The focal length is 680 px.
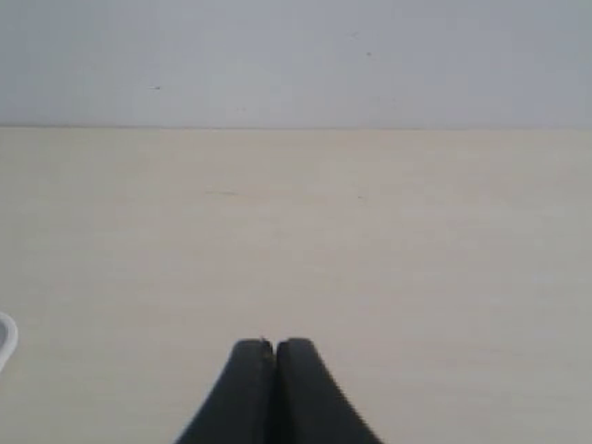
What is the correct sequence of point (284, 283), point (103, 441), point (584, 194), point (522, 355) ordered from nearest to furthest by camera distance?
point (103, 441) → point (522, 355) → point (284, 283) → point (584, 194)

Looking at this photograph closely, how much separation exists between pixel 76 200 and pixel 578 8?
1.534 ft

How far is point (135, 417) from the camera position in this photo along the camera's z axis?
0.355 meters

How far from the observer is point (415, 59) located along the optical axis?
637 mm

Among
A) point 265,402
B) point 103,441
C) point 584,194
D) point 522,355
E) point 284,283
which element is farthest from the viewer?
point 584,194

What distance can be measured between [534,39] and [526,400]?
1.239ft

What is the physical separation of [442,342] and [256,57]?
0.339 m

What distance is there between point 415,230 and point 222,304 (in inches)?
6.57

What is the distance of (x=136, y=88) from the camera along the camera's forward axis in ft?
2.117

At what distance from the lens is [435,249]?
1.629 ft

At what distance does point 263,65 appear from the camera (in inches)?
25.03

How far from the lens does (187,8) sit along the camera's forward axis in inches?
23.79

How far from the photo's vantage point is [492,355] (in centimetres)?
40.4

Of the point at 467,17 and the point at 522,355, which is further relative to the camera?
the point at 467,17

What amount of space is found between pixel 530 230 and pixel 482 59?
196mm

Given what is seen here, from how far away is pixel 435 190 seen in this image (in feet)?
1.879

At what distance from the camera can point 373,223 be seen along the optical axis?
523mm

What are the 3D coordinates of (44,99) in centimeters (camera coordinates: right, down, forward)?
(-24.4, -11.9, 65.0)

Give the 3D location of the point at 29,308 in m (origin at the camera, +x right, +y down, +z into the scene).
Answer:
(-0.168, 0.055, 0.425)

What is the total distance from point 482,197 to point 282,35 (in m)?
0.231

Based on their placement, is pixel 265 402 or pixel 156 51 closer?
pixel 265 402

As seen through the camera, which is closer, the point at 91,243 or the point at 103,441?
the point at 103,441

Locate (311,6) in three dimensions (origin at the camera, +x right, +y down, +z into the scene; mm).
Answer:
(14, -194, 607)
